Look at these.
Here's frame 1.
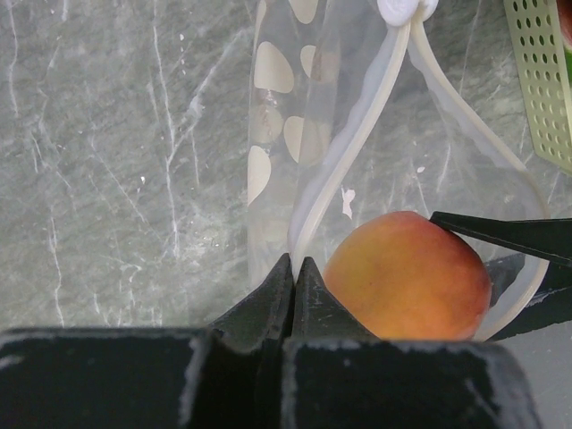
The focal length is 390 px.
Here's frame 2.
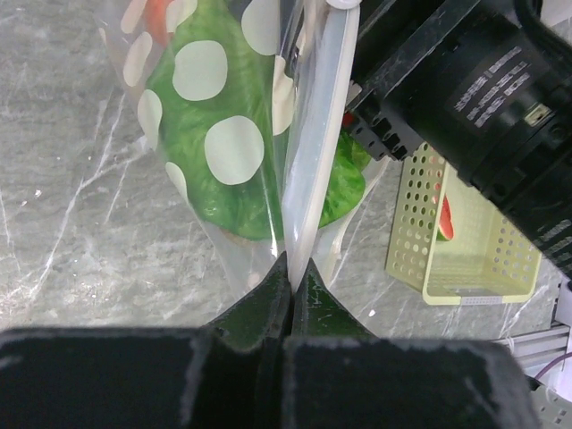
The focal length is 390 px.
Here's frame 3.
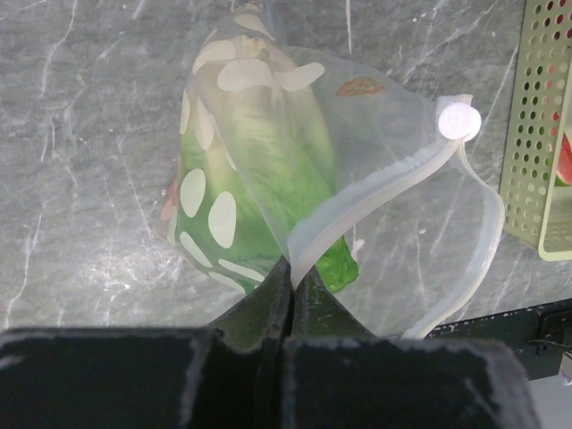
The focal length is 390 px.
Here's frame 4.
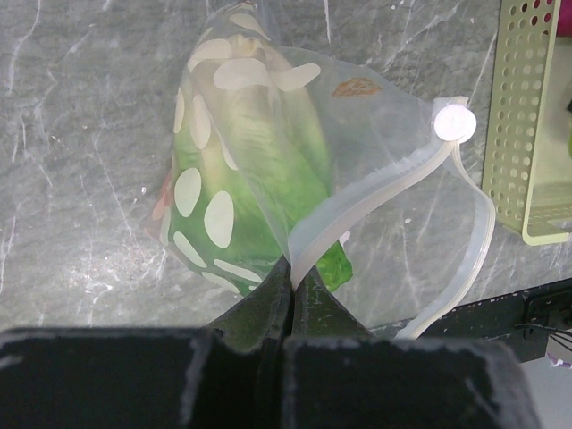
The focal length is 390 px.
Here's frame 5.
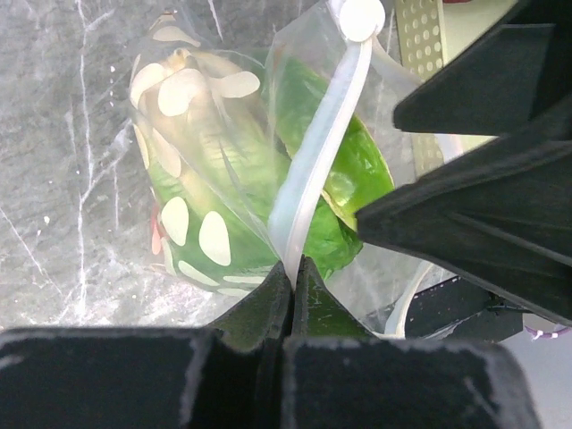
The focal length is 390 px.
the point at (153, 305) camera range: 0.390 m
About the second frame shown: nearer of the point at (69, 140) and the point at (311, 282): The point at (311, 282)
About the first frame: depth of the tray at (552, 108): 0.319 m
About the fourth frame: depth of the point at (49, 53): 0.330 m
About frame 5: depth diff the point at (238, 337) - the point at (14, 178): -0.267 m
